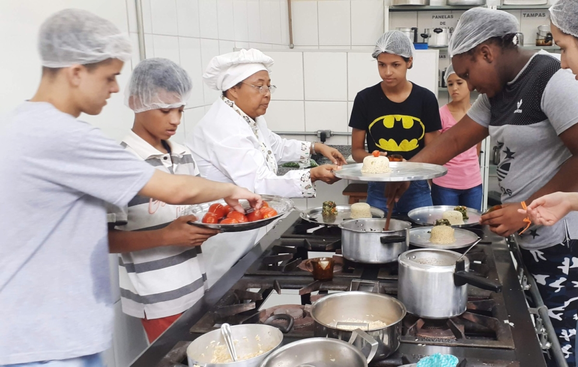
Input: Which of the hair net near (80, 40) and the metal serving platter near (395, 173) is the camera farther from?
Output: metal serving platter
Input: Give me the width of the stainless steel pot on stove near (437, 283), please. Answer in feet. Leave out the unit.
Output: 0.6
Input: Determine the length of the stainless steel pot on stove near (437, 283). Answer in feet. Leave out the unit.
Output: 0.9
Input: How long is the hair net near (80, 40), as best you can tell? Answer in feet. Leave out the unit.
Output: 0.8
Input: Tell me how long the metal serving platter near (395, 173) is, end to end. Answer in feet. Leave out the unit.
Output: 1.4
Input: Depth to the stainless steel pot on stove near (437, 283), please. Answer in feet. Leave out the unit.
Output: 6.7
